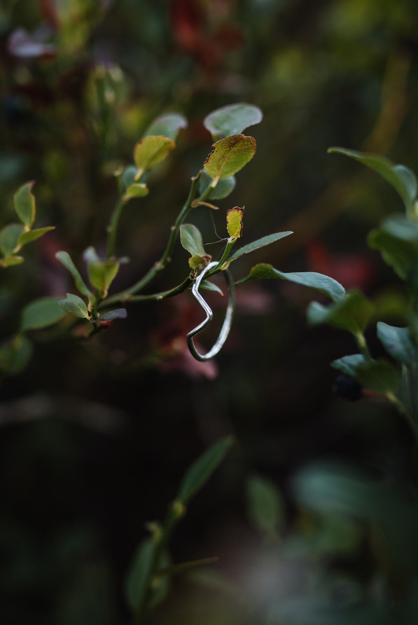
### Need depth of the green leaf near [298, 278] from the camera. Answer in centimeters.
Approximately 11.9 centimeters.

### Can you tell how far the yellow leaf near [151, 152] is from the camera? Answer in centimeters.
14.3 centimeters or so.

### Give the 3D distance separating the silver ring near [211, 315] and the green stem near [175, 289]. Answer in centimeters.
About 1.2 centimeters.

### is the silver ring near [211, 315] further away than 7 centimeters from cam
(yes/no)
Yes.

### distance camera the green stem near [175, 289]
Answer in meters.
It's 0.129 meters away.

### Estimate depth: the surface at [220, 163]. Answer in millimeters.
It's about 132 millimeters away.

